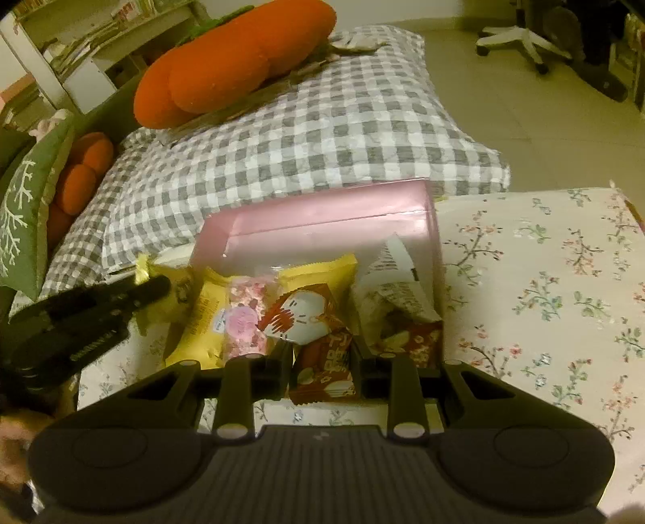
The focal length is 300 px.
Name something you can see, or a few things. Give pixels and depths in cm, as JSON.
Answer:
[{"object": "red-and-white packet", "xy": [300, 317], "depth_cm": 13.9}, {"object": "floral cloth", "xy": [544, 282], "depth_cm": 21.3}, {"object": "white crumpled wrapper", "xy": [393, 282], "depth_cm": 20.2}, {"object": "red packet", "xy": [325, 373], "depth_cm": 13.1}, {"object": "pink sweet bag", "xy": [246, 319], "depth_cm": 23.2}]

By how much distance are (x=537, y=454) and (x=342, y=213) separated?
0.291 m

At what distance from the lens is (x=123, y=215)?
38.9 cm

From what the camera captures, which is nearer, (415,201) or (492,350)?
(492,350)

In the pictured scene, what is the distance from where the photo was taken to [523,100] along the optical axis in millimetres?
814

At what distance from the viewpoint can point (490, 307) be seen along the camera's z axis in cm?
22.3

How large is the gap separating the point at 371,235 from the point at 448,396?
0.771 ft

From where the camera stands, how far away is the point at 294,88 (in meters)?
0.386

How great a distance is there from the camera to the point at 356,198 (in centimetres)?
29.3

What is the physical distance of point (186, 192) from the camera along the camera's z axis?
353 millimetres

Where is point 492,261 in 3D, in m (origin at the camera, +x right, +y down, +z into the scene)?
(0.158, -0.011, 0.242)

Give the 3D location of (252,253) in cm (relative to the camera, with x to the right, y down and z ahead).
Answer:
(-7.9, -2.4, 34.4)

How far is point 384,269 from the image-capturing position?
210 millimetres

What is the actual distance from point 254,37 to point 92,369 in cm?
52.6

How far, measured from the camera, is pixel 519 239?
242 mm

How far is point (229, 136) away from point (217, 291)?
0.745 ft

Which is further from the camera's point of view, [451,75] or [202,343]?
[451,75]

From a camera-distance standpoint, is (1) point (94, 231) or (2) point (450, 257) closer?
(2) point (450, 257)
